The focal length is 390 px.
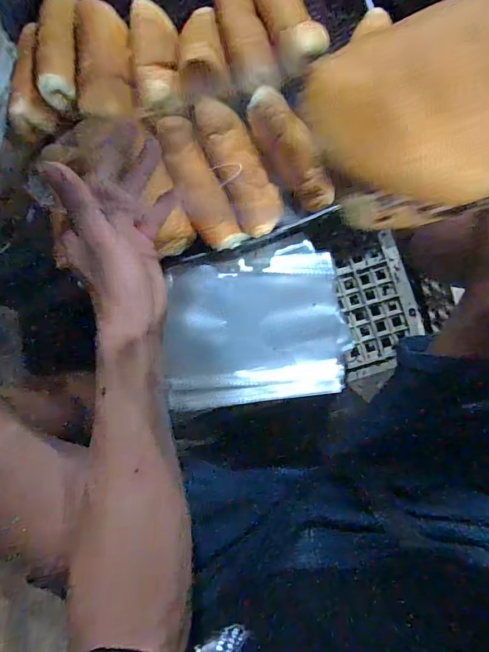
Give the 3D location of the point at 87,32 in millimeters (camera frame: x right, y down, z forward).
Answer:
(-175, -326, 439)

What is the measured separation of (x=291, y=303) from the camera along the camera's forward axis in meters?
0.48

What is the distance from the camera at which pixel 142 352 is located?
0.29m

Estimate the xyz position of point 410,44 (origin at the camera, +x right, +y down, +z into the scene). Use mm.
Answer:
(65, -109, 151)

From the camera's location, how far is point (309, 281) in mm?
472

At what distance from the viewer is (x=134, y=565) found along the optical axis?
0.26 m

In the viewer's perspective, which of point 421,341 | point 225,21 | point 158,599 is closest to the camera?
point 158,599

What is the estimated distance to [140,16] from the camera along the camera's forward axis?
0.45 meters

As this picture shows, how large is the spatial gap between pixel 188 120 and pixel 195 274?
0.549 ft

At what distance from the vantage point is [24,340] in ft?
1.69

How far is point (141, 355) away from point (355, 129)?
0.20m

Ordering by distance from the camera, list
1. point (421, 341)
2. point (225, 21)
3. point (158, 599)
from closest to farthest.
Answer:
point (158, 599) → point (225, 21) → point (421, 341)

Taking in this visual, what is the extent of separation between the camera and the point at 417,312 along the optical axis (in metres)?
0.51

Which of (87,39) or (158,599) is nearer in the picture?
(158,599)

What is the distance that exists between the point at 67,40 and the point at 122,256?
31.5 cm

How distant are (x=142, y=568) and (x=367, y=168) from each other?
0.28m

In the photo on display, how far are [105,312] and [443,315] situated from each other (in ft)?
1.39

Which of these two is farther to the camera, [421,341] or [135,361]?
[421,341]

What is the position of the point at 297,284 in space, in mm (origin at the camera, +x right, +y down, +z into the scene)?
(65, -50, 475)

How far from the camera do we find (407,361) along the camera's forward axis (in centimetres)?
50.0

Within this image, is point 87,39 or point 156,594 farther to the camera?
point 87,39

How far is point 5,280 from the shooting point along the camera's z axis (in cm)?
51.5
